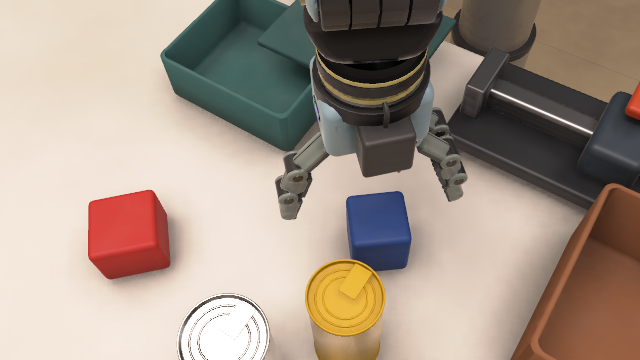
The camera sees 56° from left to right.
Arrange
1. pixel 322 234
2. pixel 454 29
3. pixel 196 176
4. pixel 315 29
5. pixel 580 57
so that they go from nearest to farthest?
pixel 315 29, pixel 322 234, pixel 196 176, pixel 454 29, pixel 580 57

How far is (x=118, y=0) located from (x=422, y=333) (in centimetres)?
54.4

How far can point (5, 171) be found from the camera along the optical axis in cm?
61.9

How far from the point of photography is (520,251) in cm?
54.3

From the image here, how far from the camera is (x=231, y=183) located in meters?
0.60

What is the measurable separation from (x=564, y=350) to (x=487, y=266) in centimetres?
9.2

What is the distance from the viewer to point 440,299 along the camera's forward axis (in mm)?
523

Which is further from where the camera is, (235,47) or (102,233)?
(235,47)

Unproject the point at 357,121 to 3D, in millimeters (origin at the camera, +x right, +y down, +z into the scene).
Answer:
(21, -33, 343)

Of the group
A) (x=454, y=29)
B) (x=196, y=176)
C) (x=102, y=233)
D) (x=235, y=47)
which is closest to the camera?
(x=102, y=233)

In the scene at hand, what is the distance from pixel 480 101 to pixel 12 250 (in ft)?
1.53

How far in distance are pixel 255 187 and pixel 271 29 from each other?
6.42 inches

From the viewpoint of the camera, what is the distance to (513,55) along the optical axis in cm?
114.9

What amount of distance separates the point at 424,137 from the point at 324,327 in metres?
0.14

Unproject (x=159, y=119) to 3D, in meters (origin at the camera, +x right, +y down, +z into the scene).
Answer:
(-0.172, -0.065, 0.645)

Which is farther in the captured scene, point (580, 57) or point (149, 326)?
point (580, 57)

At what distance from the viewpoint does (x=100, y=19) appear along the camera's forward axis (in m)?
0.73

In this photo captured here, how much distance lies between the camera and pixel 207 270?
0.55 m

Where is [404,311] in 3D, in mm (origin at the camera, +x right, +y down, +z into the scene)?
(73, 114, 519)

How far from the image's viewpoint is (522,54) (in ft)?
3.80

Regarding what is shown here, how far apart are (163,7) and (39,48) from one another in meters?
0.15

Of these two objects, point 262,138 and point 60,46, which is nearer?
point 262,138

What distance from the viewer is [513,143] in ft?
1.89
